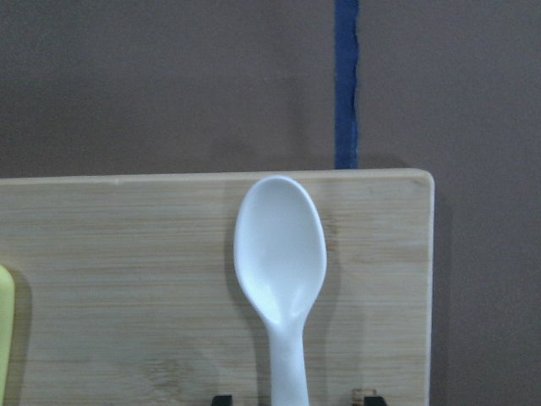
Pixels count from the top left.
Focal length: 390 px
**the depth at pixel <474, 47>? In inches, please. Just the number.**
6.1

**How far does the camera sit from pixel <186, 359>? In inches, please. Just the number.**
6.1

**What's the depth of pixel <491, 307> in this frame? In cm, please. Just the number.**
16.8

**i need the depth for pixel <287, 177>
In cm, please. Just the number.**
14.1

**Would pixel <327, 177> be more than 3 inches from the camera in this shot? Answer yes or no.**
yes

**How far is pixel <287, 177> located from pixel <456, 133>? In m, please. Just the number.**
0.075

